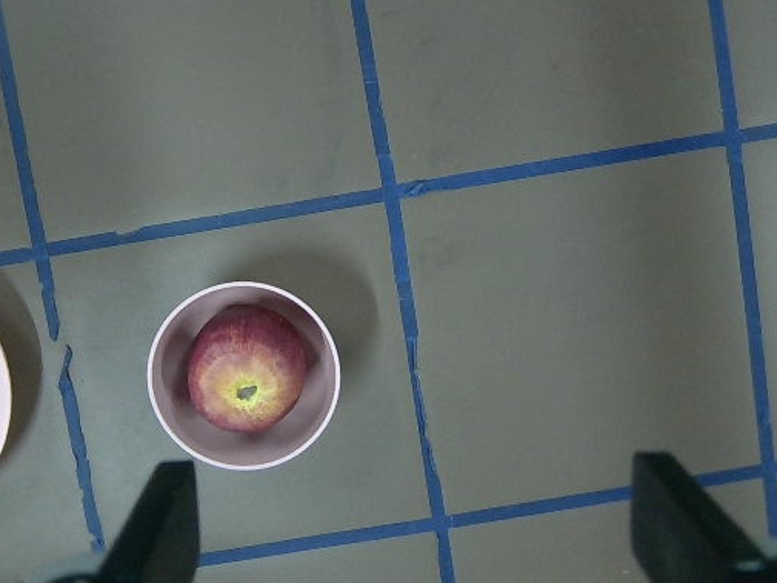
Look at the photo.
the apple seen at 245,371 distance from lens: 17 in
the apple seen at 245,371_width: 3 in
